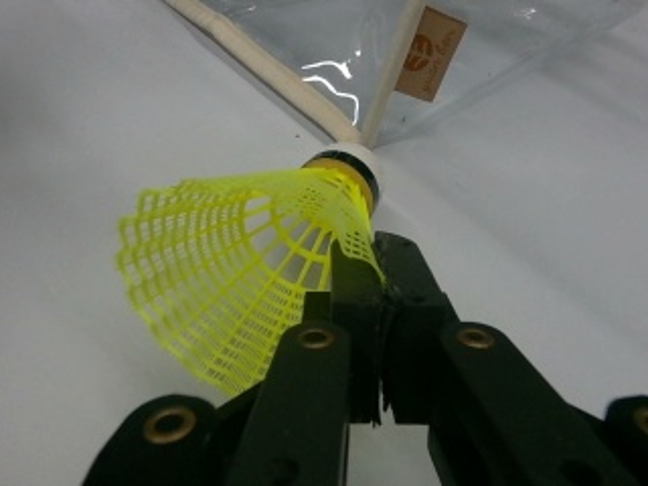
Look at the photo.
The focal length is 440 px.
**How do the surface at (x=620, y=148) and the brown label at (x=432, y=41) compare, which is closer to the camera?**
The brown label at (x=432, y=41).

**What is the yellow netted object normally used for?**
It is normally hit back and forth with rackets in a game of badminton.

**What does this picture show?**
A black gripper is pinching the skirt of a yellow shuttlecock above a pale surface, with a clear plastic item with cream edging and a brown label lying beyond it.

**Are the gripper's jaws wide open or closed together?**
The jaws are closed together, pinching the edge of the object between them.

